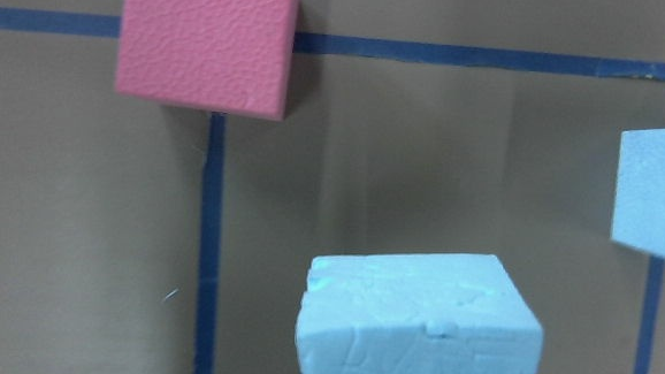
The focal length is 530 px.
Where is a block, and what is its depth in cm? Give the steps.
Pixel: (420, 344)
Endpoints: (300, 365), (536, 365)
Size in pixels = 536 - 300 = 236 px
True size ≈ 5.9 cm
Distance = focal length * true size / size in pixels = 530 * 5.9 / 236 = 13.2 cm
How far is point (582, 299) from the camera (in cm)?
30.1
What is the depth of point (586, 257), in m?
0.299
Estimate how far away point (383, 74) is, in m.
0.273
